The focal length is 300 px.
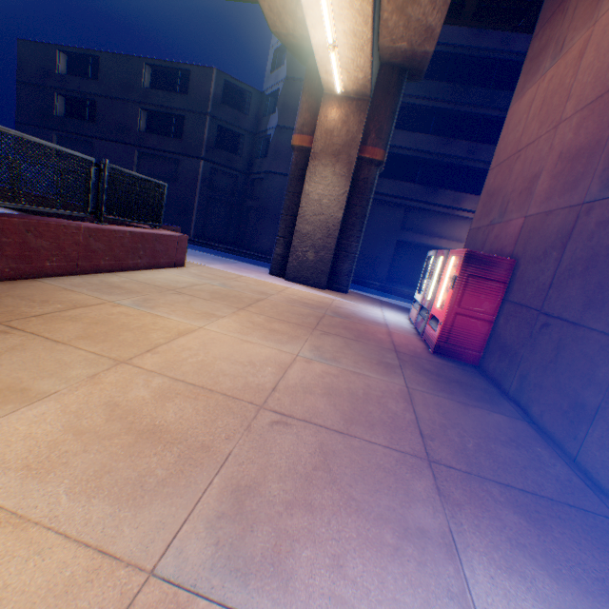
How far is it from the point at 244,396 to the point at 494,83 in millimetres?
24058

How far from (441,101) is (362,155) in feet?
43.7

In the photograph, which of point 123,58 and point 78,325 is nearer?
point 78,325

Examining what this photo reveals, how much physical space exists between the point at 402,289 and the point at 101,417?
65.4 ft

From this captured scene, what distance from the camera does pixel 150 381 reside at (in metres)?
2.83

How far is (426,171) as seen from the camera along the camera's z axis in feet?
66.4

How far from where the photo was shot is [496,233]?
6.45 metres

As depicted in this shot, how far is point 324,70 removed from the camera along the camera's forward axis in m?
8.53

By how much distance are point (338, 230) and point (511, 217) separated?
531 centimetres

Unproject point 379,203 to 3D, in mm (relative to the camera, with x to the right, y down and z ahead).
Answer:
(5094, -6911, 20766)

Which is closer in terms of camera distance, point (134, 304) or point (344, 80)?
point (134, 304)

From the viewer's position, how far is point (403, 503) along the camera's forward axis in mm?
2068

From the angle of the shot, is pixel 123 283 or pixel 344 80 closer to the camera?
pixel 123 283

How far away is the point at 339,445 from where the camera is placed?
8.27 ft

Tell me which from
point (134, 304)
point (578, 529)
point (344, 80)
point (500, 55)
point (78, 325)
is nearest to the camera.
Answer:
point (578, 529)

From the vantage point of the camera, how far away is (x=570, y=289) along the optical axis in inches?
149

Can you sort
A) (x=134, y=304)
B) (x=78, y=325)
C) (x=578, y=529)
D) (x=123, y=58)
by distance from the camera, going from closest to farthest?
(x=578, y=529)
(x=78, y=325)
(x=134, y=304)
(x=123, y=58)

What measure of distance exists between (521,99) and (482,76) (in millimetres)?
16229

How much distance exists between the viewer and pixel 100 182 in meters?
6.32

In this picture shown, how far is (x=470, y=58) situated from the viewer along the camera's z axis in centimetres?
1833

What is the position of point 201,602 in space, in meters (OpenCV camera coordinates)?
(-0.44, 1.27, 1.29)

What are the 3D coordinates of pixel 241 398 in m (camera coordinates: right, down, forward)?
(-0.60, 0.89, 2.89)

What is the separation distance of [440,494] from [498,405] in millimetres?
2456
